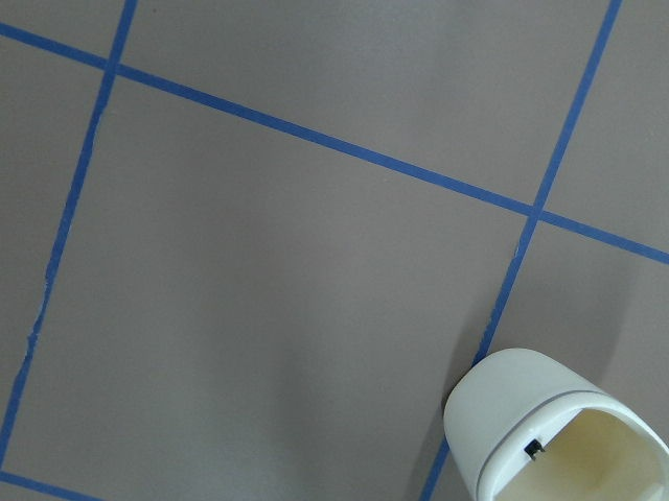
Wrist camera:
The range from the camera to the spot at [137, 199] is 43.2 centimetres.
Relative to the camera, the spot at [105, 185] sits at a depth of 42.9 centimetres.
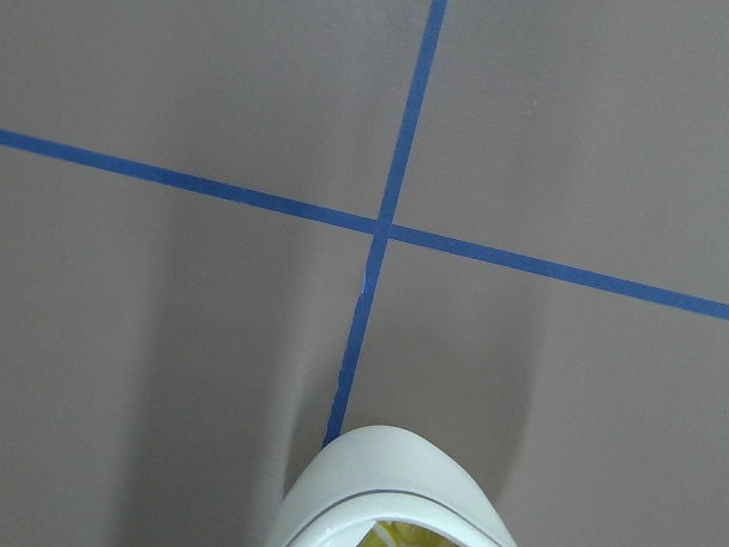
The range from the camera to the spot at [252, 254] is 36.7 centimetres.
Relative to the camera, the spot at [693, 116] sits at a depth of 36.6 centimetres.
